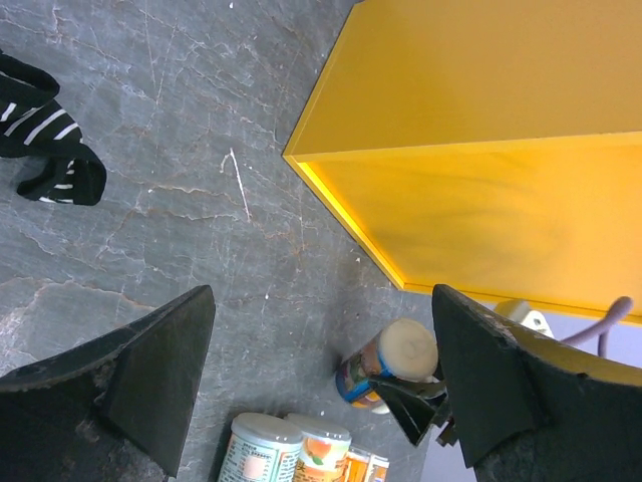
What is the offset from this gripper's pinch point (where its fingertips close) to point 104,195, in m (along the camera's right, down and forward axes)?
(-0.148, -0.050, 0.113)

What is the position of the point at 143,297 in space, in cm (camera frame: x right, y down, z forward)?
(-13.7, 4.3, 29.1)

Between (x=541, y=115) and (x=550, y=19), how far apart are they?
103mm

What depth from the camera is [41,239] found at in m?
0.234

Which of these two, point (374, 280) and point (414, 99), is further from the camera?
point (374, 280)

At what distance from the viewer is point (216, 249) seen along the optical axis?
1.123ft

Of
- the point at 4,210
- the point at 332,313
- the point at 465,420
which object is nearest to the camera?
the point at 465,420

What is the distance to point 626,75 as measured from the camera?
0.253 m

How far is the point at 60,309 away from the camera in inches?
9.65

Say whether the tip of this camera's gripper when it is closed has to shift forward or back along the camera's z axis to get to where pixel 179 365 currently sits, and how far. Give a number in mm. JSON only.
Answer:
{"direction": "back", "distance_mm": 36}

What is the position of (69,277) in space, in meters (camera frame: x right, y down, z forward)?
(-0.165, 0.024, 0.248)

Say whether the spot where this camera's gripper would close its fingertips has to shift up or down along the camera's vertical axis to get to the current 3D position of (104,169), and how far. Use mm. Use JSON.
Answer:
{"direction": "up", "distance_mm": 64}

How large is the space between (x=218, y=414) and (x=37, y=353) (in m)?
0.168

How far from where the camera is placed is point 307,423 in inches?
15.80

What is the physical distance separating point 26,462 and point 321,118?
0.376 meters

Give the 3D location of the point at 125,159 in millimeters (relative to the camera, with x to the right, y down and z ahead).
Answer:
(-141, -57, 272)

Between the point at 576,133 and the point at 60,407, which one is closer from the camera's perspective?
the point at 60,407

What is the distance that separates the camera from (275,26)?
38.0cm

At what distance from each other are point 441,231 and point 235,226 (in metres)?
0.230

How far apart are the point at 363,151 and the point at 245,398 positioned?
262mm

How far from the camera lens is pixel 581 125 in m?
0.252

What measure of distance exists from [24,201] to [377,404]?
409 millimetres

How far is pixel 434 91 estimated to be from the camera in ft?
1.103

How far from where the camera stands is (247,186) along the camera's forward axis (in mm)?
366

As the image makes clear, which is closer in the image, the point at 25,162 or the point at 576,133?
the point at 25,162

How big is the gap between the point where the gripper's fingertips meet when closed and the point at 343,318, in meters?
0.380

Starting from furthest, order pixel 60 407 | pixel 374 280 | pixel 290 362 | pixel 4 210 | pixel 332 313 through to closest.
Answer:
pixel 374 280 > pixel 332 313 > pixel 290 362 > pixel 4 210 > pixel 60 407
